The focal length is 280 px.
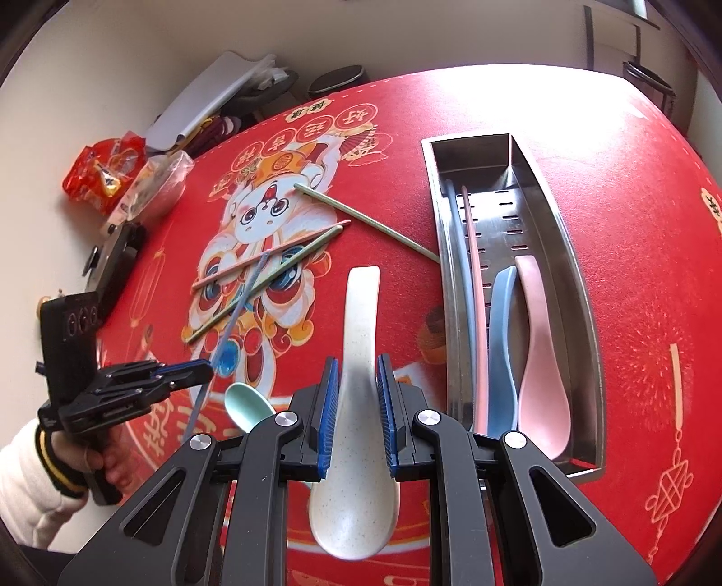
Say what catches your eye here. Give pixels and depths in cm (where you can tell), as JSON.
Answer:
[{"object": "white spoon", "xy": [357, 473], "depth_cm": 9.6}, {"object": "pink spoon", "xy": [539, 361], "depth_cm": 14.5}, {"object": "mat", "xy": [632, 226]}, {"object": "blue spoon", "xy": [501, 352], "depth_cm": 15.4}, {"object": "steel tray", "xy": [582, 289], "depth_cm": 12.9}]

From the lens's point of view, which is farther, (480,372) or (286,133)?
(286,133)

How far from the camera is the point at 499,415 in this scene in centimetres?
14.1

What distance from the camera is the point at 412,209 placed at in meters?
0.251

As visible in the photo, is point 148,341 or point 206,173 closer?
point 148,341

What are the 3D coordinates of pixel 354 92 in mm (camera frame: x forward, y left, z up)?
(419, 4, 389)

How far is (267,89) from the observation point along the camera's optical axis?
77.0 centimetres

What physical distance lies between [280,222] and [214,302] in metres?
0.124

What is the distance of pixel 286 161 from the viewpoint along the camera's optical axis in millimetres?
375

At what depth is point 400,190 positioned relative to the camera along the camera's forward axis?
0.267 m

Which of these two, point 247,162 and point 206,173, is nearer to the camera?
point 247,162

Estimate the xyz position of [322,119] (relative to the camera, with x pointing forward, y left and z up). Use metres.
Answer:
(0.402, 0.057, 0.307)

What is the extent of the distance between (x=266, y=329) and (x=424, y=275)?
15.1 cm

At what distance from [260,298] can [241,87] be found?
38.11 inches

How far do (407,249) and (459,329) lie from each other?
0.102 m

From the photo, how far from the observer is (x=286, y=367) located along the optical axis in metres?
0.230

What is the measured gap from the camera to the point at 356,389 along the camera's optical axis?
11.5 cm

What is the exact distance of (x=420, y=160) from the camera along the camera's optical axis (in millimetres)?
276
